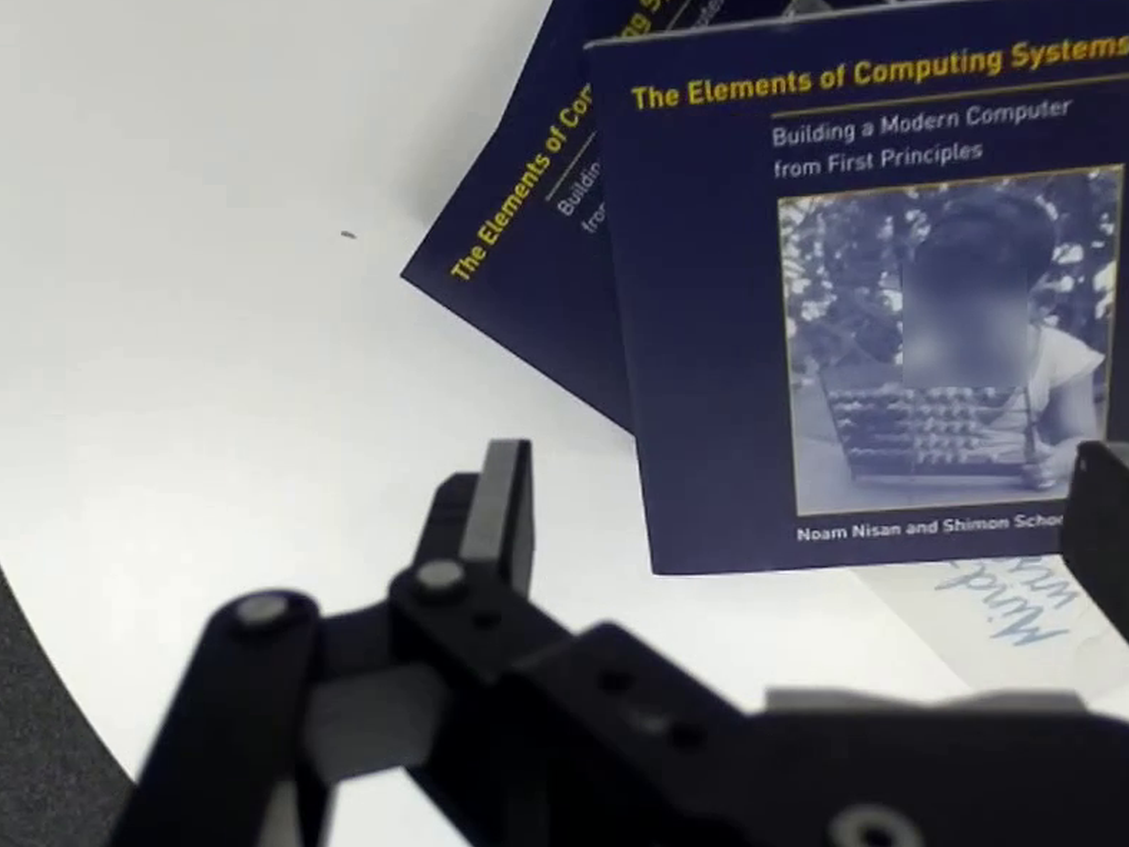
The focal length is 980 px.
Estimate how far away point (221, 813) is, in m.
0.080
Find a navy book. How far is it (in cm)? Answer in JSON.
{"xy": [886, 161], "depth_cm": 35.6}
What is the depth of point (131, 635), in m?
0.549
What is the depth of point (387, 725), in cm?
11.0
